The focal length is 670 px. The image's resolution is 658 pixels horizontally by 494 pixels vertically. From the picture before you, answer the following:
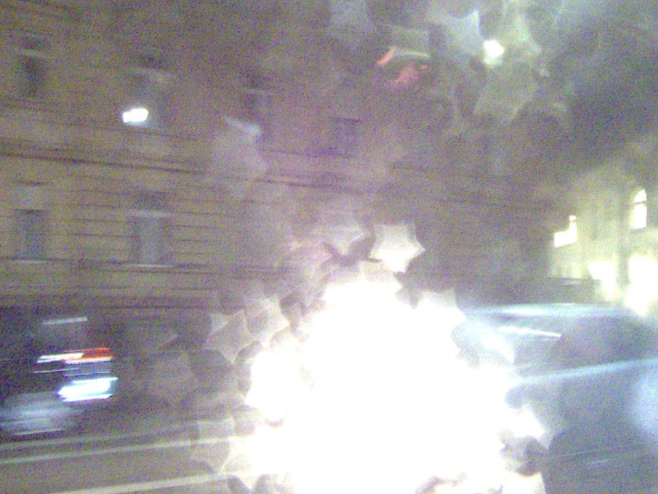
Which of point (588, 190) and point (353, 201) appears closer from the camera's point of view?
point (353, 201)

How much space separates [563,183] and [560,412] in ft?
73.7

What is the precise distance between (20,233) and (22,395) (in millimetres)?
11722

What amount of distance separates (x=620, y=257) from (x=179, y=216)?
26.3 m

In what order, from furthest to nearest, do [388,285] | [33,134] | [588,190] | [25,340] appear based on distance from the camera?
[588,190]
[388,285]
[33,134]
[25,340]

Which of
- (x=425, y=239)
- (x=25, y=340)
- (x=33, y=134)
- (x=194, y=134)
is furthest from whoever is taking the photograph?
(x=425, y=239)

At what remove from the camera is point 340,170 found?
2140 cm

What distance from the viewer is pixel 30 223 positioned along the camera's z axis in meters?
17.8

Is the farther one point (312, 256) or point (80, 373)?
point (312, 256)

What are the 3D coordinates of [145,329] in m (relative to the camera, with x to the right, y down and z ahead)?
(-4.14, 1.79, 15.22)

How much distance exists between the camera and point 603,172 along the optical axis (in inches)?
1529

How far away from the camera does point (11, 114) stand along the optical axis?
17.3 m

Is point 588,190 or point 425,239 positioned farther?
point 588,190

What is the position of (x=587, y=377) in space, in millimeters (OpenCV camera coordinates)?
(2099, 1021, 5393)

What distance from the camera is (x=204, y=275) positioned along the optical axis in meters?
19.3

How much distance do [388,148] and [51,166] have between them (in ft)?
34.6

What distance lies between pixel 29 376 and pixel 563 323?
222 inches

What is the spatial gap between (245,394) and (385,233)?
14.1 meters

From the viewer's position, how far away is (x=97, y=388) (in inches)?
318

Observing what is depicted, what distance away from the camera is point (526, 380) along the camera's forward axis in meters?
5.08

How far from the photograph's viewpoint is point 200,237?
1926 centimetres

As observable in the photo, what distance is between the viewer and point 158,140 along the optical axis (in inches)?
748

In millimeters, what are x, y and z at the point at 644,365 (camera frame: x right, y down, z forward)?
(2753, 989, 5773)
